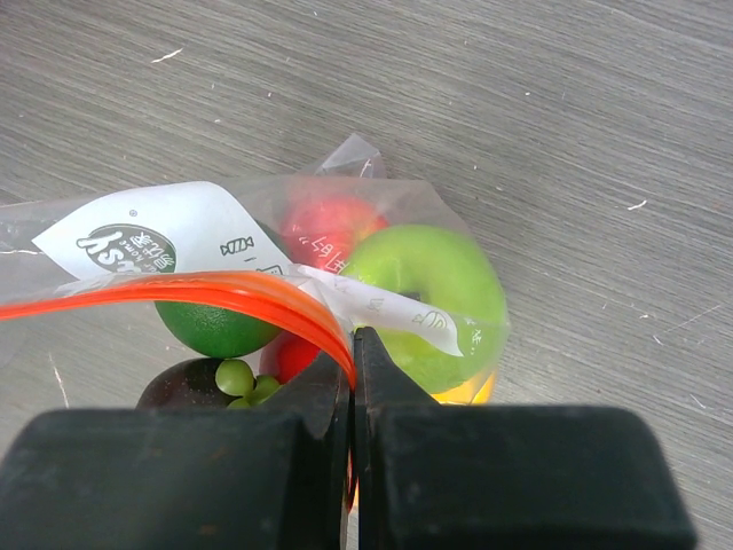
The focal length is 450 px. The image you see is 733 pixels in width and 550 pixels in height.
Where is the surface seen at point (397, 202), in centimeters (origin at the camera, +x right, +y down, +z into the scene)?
(2.5, -5.3, 30.5)

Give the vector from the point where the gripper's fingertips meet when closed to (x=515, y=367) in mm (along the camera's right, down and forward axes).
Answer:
(108, 41, 155)

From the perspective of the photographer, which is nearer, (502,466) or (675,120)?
(502,466)

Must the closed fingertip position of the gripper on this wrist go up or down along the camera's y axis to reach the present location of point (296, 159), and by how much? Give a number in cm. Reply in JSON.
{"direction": "up", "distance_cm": 10.2}

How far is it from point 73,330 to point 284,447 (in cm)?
38.0

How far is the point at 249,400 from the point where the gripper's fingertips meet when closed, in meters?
0.081

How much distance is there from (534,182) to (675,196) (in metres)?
0.088

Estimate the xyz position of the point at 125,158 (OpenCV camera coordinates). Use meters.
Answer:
(-0.176, -0.091, 0.334)

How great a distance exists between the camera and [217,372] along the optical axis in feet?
0.671

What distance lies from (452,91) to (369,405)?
271mm

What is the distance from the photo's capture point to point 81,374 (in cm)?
34.9

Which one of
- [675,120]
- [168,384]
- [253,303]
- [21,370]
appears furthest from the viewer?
[21,370]

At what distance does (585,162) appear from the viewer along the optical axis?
0.291m

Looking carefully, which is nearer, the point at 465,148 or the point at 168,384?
the point at 168,384

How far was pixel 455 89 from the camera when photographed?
299 mm

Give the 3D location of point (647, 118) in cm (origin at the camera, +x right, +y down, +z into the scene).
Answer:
(18.3, -10.3, 28.4)

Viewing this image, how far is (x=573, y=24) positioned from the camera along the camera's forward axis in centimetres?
28.7

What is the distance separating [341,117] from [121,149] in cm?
16.8

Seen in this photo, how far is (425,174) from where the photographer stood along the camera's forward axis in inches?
12.00

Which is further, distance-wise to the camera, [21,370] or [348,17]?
[21,370]

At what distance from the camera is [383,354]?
0.369 feet

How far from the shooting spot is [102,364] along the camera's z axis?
34.6 cm

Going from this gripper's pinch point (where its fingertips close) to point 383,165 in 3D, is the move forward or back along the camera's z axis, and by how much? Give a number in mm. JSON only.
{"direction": "forward", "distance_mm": 158}

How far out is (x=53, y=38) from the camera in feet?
1.102

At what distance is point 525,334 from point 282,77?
244 millimetres

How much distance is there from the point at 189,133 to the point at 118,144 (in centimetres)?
5.7

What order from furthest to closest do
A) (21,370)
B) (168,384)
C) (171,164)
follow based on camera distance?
1. (21,370)
2. (171,164)
3. (168,384)
